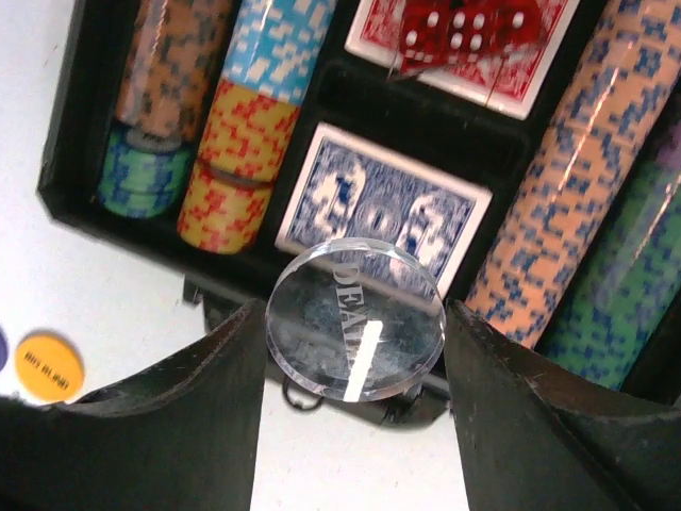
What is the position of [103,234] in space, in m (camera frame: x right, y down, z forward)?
(-0.114, -0.010, 0.225)

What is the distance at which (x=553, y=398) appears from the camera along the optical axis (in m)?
0.071

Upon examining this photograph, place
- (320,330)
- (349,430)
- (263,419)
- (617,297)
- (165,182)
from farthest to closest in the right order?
(349,430)
(165,182)
(617,297)
(320,330)
(263,419)

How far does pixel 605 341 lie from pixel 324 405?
0.531ft

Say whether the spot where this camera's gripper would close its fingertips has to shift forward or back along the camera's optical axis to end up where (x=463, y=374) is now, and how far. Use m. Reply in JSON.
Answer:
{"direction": "back", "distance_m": 0.064}

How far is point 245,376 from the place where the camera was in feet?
0.282

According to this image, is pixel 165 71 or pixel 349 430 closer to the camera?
pixel 165 71

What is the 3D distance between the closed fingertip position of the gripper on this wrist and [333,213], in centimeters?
8.8

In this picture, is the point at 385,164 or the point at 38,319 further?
the point at 38,319

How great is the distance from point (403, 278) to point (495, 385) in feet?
0.188

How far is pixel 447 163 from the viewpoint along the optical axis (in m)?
0.218

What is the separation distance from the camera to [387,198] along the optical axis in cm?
22.2

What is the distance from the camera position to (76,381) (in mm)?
307

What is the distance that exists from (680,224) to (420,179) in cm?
11.2

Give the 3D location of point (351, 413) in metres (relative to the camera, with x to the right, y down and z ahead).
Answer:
(0.007, 0.091, 0.263)

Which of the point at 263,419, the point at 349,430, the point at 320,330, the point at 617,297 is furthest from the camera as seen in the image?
the point at 349,430

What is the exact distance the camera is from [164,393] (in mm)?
76

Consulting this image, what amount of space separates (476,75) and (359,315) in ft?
0.441

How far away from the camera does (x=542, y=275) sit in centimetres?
20.1

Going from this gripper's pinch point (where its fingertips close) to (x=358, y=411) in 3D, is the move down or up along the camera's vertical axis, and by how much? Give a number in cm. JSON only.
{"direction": "down", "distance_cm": 7.1}

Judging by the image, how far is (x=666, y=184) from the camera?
18.7 cm

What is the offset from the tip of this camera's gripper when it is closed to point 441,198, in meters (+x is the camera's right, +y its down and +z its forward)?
(0.043, -0.045, 0.069)

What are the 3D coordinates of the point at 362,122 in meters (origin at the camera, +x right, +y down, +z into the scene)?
(0.011, -0.064, 0.221)

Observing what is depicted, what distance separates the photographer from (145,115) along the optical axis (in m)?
0.215

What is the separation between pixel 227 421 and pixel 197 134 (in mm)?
191

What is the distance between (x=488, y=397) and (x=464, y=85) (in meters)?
0.172
